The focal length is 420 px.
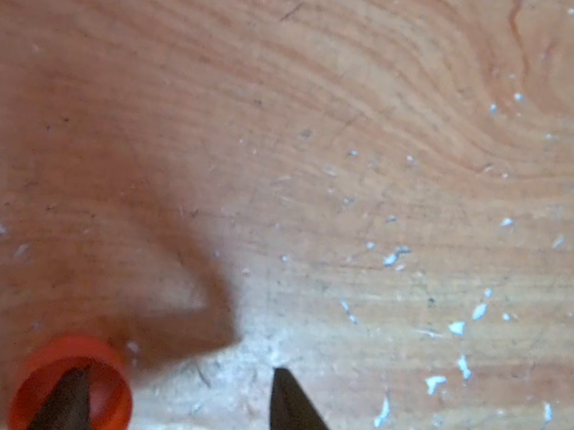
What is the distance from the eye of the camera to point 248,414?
12.0 centimetres

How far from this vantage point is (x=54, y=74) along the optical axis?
7.6cm

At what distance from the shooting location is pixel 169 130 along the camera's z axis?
0.091m

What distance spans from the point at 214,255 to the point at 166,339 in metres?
0.022

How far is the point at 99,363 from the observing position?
0.092m

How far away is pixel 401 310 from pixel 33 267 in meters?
0.100

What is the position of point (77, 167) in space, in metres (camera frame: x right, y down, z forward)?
(-0.045, -0.009, 0.083)

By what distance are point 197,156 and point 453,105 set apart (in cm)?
7.3

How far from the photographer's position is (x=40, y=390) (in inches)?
3.47

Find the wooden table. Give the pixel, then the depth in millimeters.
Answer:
[281,15], 97 millimeters

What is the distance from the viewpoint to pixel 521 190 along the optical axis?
14.6 centimetres

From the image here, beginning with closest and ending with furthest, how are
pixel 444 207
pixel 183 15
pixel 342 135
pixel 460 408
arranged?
pixel 183 15 → pixel 342 135 → pixel 444 207 → pixel 460 408

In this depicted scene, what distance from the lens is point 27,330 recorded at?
86mm

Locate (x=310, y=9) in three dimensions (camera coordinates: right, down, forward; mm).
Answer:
(5, -46, 100)

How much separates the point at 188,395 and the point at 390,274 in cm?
6.3

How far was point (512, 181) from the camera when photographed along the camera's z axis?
0.472 feet

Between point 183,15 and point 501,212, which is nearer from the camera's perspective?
point 183,15

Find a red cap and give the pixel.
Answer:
(108,399)

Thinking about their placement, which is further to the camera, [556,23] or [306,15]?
[556,23]
